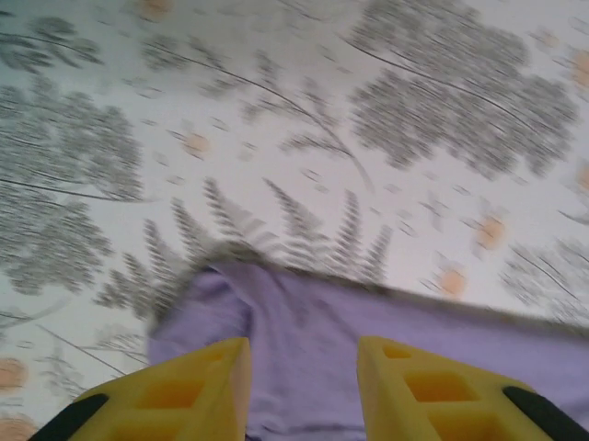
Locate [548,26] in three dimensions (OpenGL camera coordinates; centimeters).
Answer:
(12.7, 9.9, -17.9)

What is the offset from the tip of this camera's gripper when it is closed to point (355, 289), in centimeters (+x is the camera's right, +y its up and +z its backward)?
(3.0, -0.3, -10.3)

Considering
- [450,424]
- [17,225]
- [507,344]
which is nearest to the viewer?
[450,424]

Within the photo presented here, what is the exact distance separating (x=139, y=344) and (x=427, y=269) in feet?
0.534

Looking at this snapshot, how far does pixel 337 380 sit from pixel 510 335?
0.345 ft

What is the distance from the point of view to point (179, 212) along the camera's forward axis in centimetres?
18.2

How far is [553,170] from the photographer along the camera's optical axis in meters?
0.193

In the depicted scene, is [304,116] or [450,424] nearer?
[450,424]

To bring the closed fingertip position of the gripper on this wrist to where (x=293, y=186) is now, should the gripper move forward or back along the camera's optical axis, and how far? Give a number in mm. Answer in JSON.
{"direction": "forward", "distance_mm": 90}

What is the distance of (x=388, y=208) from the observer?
0.622 ft

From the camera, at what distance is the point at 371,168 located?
0.185 m

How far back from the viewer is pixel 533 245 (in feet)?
0.656

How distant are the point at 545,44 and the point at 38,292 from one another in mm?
290

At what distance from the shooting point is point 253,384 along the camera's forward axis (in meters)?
0.200

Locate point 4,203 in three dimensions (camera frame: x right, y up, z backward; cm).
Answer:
(-14.5, 0.9, -17.5)

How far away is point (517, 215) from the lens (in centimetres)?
19.6

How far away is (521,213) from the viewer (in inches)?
7.71

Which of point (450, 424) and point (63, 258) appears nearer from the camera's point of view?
point (450, 424)

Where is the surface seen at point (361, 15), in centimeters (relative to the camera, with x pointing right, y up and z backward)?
(3.1, 10.0, -17.2)

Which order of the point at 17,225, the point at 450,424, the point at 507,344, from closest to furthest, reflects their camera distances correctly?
the point at 450,424 < the point at 17,225 < the point at 507,344

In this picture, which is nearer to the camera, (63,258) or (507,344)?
(63,258)

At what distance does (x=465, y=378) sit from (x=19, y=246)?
206 mm

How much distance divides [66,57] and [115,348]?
149 mm

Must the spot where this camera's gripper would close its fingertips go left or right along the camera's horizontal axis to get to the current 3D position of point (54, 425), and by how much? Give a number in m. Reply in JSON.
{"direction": "left", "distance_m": 0.040}

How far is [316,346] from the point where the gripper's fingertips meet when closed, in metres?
0.112

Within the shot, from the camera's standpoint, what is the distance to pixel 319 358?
20.1cm

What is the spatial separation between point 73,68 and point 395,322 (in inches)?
8.22
